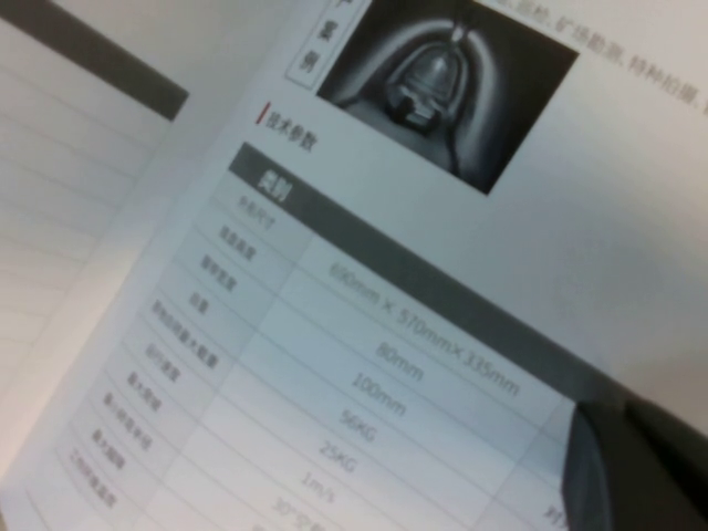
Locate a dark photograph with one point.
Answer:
(443,77)

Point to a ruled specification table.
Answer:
[365, 366]

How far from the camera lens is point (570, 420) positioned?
12.0 cm
